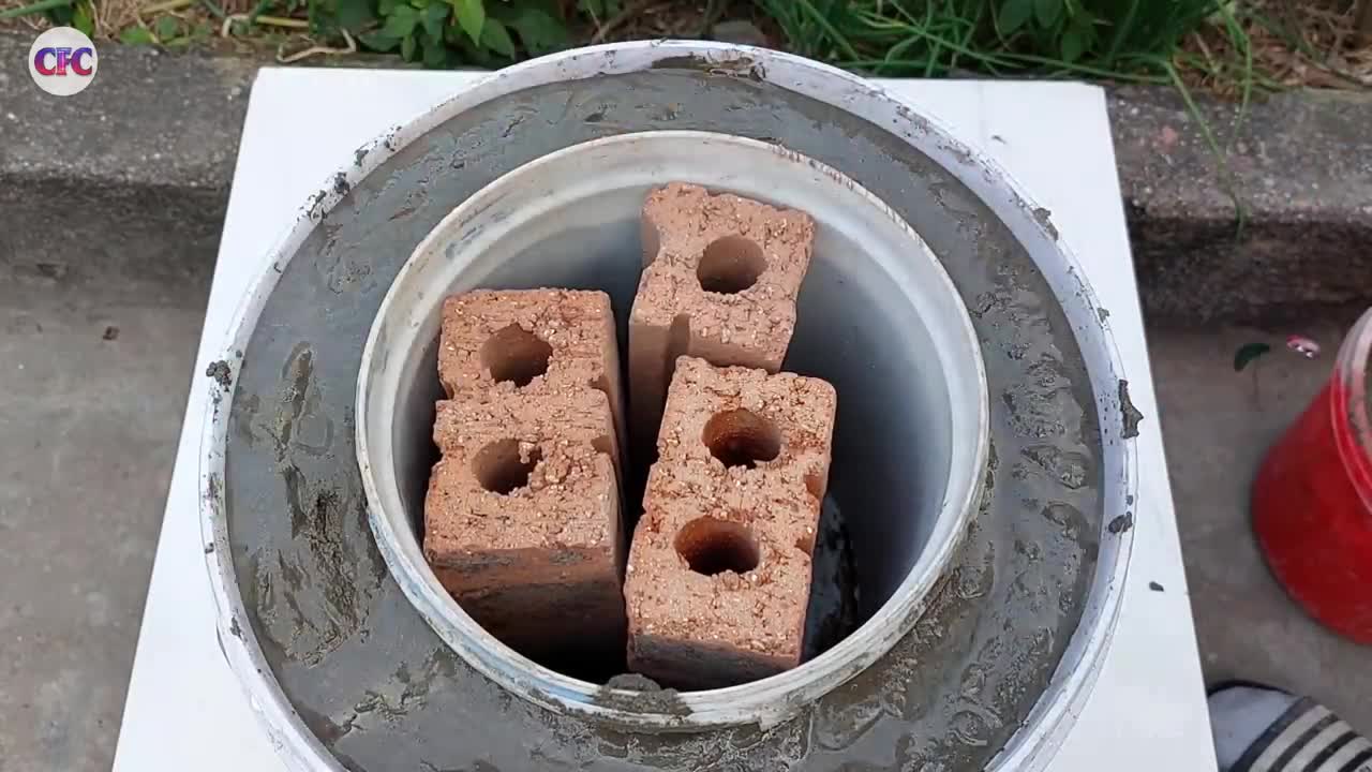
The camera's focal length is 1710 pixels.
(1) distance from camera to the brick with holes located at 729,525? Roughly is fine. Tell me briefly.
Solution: Roughly 58 centimeters.
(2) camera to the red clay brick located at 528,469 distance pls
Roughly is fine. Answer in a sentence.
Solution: That's 60 centimeters.
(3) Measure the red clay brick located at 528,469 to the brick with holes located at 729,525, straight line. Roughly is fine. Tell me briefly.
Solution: approx 8 centimeters
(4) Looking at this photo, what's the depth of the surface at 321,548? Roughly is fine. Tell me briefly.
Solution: Around 58 centimeters.
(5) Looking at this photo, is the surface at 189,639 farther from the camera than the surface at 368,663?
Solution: yes
